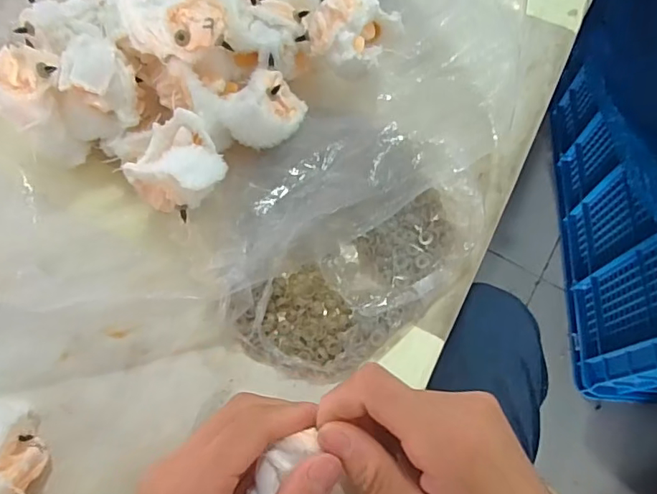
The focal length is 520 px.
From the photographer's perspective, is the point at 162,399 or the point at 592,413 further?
the point at 592,413

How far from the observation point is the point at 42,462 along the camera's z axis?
0.29 meters

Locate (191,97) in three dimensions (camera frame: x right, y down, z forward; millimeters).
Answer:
(-86, -94, 327)

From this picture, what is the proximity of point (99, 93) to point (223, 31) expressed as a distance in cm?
8.6

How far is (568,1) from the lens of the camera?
0.43m

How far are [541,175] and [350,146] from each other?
0.95 meters

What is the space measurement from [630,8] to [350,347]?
33.92 inches

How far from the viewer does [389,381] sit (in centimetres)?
22.5

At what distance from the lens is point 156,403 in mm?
309

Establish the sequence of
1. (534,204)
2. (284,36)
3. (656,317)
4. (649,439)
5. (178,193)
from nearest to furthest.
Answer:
(178,193)
(284,36)
(656,317)
(649,439)
(534,204)

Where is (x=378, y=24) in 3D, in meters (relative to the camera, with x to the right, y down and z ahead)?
(0.034, -0.153, 0.357)

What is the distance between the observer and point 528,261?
1.09m

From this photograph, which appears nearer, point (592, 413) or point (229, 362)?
point (229, 362)

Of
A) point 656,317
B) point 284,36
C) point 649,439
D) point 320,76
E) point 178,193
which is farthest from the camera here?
point 649,439

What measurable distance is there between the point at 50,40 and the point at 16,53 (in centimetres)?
3.8

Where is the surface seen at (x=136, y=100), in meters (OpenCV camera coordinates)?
(-0.127, -0.096, 0.343)

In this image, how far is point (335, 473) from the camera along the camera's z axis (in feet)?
0.77

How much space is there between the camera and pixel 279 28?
0.34 metres

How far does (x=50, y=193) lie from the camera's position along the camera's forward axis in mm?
359

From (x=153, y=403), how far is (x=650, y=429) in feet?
3.20

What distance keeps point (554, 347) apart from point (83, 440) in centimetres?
93.0

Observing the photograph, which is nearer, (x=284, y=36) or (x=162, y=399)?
(x=162, y=399)

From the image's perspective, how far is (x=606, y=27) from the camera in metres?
0.93
